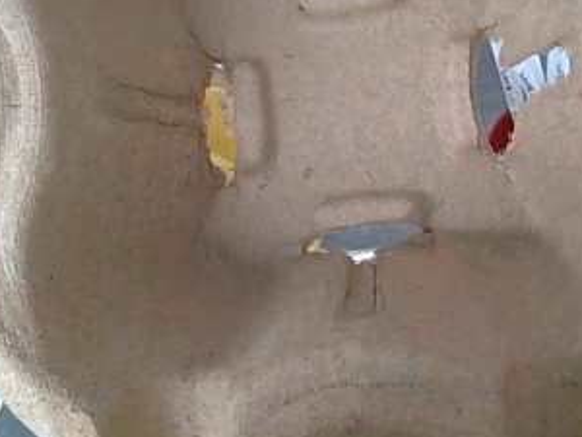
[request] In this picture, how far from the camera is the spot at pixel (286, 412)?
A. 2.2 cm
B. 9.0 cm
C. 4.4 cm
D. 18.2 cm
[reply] B. 9.0 cm
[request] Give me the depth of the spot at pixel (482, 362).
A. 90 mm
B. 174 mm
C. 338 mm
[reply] A. 90 mm
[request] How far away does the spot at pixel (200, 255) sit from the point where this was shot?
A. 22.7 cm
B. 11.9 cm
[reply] B. 11.9 cm
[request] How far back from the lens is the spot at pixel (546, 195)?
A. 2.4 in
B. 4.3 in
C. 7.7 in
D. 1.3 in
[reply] B. 4.3 in
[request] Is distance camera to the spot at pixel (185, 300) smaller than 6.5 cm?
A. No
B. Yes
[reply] A. No
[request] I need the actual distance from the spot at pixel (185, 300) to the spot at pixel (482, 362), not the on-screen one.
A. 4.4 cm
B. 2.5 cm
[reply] A. 4.4 cm
